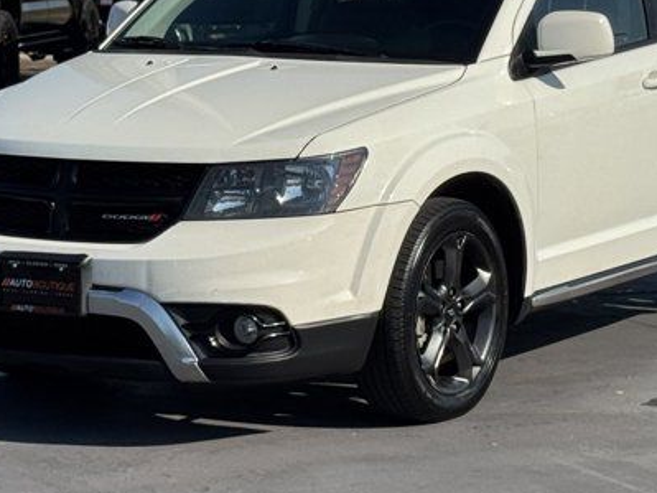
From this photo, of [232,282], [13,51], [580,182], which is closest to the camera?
[232,282]

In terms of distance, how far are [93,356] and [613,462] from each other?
168 centimetres

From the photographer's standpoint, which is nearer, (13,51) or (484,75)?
(484,75)

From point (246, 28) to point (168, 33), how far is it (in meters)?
0.35

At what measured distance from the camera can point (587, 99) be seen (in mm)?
7793

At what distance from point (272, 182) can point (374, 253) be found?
0.41 m

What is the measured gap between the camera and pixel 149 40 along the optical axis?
824cm

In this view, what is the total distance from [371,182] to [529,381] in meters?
1.50

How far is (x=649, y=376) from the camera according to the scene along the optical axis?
8.04m

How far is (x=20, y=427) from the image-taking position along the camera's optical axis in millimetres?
7271

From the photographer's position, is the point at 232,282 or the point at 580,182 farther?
the point at 580,182

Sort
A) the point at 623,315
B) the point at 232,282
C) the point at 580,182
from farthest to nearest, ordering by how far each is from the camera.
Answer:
the point at 623,315
the point at 580,182
the point at 232,282

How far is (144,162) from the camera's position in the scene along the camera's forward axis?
671 cm

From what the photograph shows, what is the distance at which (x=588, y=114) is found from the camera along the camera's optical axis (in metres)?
7.79

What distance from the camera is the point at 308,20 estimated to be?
7999 mm

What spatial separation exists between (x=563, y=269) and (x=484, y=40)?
898 mm

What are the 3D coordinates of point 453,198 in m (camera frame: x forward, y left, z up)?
(7.26, -0.43, 0.16)

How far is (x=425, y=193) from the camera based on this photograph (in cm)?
696

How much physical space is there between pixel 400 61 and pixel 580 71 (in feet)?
2.33

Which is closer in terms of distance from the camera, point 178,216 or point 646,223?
point 178,216

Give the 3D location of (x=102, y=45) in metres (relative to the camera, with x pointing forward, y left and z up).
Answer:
(8.38, 0.89, 0.79)

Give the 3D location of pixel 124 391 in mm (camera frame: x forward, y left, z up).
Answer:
(7833, 747, -530)

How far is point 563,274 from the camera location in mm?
7782
